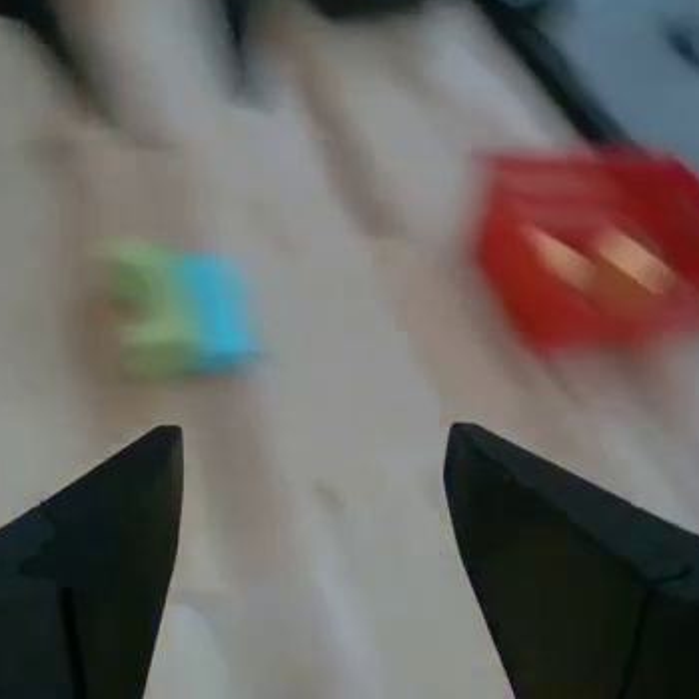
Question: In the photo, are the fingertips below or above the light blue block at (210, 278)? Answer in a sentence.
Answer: The fingertips appear below the light blue block at (210, 278) in the photo.

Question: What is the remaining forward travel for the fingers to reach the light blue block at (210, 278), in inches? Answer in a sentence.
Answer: Moving straight along its axis, the tool tip reaches the level of the light blue block at (210, 278) after 8.9in.

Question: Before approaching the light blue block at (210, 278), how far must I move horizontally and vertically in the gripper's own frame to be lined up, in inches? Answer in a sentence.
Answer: To center the light blue block at (210, 278) on the tool axis, the gripper moves 1.3in to the left and 1.2in down.

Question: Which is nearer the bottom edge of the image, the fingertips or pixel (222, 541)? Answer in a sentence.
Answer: Pixel (222, 541) is nearer the bottom of the image than the fingertips.

